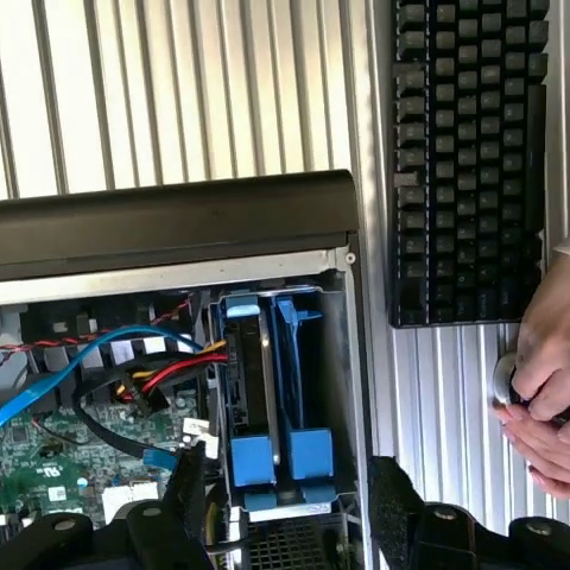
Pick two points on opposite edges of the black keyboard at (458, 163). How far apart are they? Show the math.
Real size ≈ 11.7 cm
Edges: (394, 162), (543, 165)
Size in the image = √((543 − 394)² + (165 − 162)²) = 149 px
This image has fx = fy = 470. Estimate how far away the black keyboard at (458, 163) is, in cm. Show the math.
Distance from the camera = focal length × real size ÷ size in the image = 470 × 11.7 ÷ 149 = 36.9 cm
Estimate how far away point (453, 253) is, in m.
0.37
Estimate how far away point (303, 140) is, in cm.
38.7
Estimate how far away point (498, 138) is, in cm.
36.5
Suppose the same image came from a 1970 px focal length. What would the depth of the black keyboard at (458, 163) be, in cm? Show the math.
Distance from the camera = focal length × real size ÷ size in the image = 1970 × 11.7 ÷ 149 = 154.7 cm
